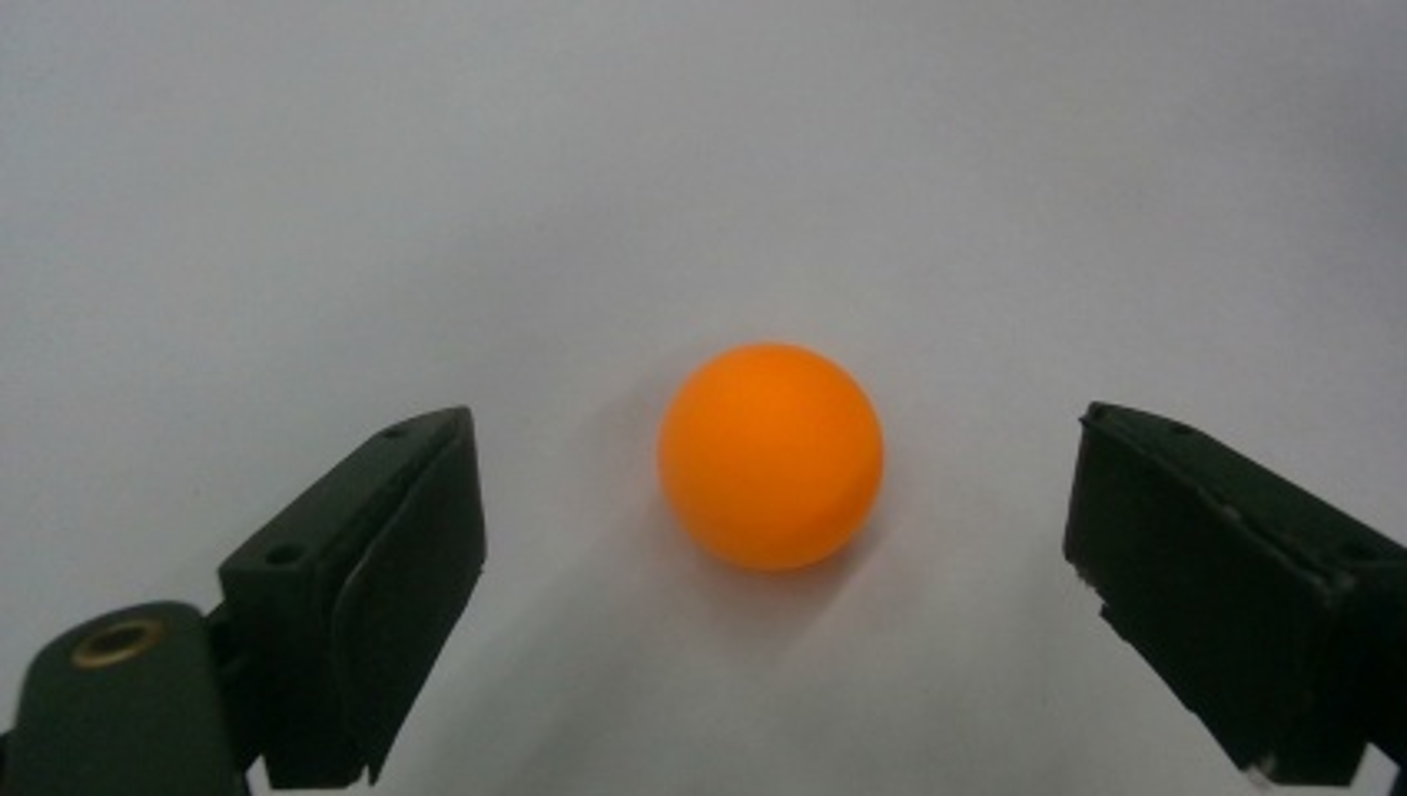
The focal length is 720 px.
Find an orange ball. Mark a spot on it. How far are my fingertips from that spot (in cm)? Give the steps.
Where the fingertips would meet: pixel (765, 446), depth ≈ 11.4 cm
Orange ball: pixel (768, 432), depth ≈ 11.4 cm
Ahead = object depth − fingertip depth = 11.4 − 11.4 = 0.0 cm
Right of the fingertips ≈ 0.1 cm
Down from the fingertips ≈ -0.2 cm
Straight-line distance = √(ahead² + right² + down²) = √(0.0² + 0.1² + (-0.2)²) = 0.2 cm
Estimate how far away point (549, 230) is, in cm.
17.9
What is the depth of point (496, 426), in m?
0.15
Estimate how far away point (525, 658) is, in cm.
12.6
